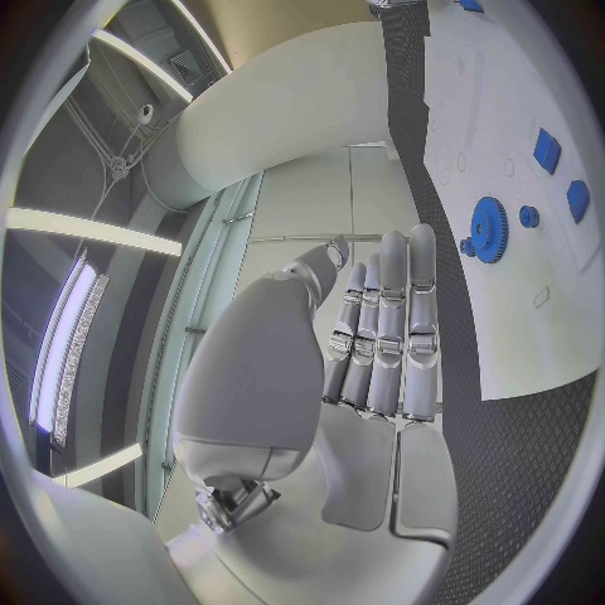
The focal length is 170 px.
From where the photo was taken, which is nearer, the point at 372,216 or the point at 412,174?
the point at 412,174

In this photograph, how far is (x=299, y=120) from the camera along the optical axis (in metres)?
1.003

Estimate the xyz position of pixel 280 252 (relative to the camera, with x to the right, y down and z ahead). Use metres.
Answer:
(-0.221, -0.371, 1.496)

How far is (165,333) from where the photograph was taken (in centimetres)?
164.4

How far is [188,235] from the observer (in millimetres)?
1574

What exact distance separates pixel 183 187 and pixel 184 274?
819mm

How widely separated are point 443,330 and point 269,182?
6.750ft

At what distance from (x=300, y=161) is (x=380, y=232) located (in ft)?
3.920

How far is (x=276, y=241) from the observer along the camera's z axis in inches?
60.50

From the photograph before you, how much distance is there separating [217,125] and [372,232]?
1.462m

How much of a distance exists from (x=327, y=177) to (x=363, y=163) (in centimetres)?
44.6

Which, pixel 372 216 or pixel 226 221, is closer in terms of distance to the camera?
pixel 372 216

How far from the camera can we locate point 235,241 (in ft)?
6.775

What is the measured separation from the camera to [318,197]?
1576mm

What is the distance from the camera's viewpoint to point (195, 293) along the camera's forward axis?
1.988 meters

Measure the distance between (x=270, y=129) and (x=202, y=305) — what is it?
1772mm

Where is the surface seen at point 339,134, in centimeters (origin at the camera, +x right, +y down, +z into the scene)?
(27.1, -107.8, 109.1)

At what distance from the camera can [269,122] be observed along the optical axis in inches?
39.77

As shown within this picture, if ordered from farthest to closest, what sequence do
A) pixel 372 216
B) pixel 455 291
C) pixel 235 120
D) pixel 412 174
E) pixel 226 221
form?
pixel 226 221
pixel 372 216
pixel 235 120
pixel 412 174
pixel 455 291

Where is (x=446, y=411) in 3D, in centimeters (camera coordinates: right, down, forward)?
(27.4, 16.6, 24.1)

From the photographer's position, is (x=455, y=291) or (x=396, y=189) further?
(x=396, y=189)

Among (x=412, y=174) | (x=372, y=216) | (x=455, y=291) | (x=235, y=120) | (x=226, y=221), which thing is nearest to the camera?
(x=455, y=291)

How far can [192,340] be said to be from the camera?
192.0 cm
